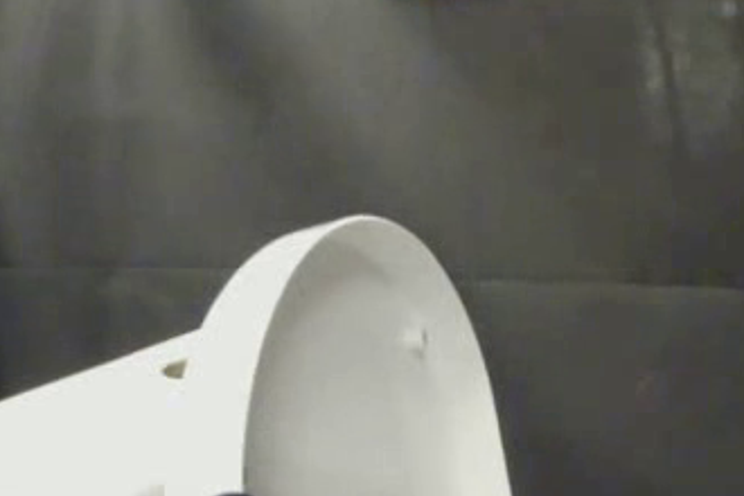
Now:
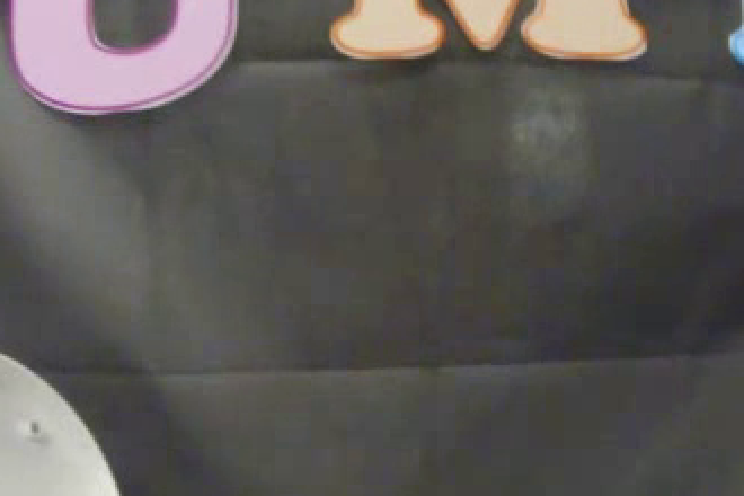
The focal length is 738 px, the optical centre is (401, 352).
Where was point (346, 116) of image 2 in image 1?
[693, 20]
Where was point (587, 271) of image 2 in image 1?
out of view
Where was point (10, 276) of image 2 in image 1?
[300, 157]
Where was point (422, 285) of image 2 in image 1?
out of view
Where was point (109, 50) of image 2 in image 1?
out of view
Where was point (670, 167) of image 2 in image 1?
out of view
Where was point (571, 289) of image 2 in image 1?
out of view
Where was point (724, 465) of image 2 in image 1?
out of view
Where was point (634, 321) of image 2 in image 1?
out of view
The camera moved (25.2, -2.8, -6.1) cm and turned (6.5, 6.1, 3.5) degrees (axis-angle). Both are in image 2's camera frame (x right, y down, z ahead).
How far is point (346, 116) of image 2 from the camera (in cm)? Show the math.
Match in image 1: (693, 20)
Lens distortion: too large to triangulate
Depth by eye: about 72.3 cm
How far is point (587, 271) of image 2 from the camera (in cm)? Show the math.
Match in image 1: out of view, so can't triangulate
Depth by eye: about 79.8 cm
